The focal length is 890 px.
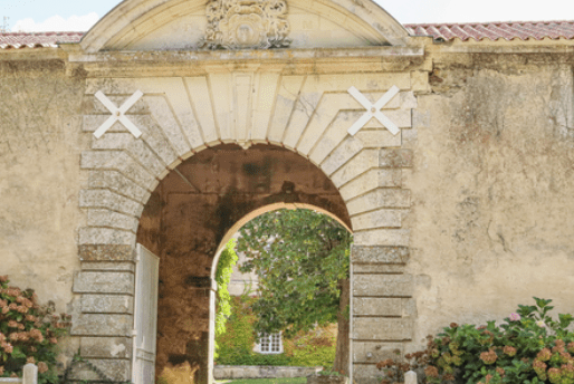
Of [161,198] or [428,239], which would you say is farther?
[161,198]

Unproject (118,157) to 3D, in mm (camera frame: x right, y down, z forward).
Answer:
(-2038, -413, 10767)

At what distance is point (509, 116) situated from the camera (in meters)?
10.7

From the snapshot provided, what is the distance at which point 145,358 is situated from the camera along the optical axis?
1156 cm

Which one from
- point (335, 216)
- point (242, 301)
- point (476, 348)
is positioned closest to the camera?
point (476, 348)

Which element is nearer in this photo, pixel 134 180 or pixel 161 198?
pixel 134 180

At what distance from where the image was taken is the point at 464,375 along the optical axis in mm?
9565

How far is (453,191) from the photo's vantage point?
34.6ft

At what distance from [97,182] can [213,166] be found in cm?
409

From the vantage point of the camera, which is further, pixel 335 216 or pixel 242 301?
pixel 242 301

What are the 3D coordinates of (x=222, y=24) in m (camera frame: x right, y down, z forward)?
(-0.78, -2.04, 10.87)

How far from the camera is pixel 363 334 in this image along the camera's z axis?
10.2 meters

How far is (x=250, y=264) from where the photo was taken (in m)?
24.9

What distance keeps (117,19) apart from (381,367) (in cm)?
517

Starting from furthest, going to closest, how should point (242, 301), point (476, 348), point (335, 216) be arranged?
point (242, 301) > point (335, 216) > point (476, 348)

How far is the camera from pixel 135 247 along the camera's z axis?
1074 cm

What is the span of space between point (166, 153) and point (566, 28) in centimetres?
536

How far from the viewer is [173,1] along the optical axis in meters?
10.8

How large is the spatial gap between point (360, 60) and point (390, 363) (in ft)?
11.6

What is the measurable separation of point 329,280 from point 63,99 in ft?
40.1

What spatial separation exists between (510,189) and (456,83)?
1.42 m

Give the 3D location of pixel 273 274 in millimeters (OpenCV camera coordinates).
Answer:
(-367, 2146, 23357)

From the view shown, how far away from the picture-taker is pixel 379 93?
10.7 metres
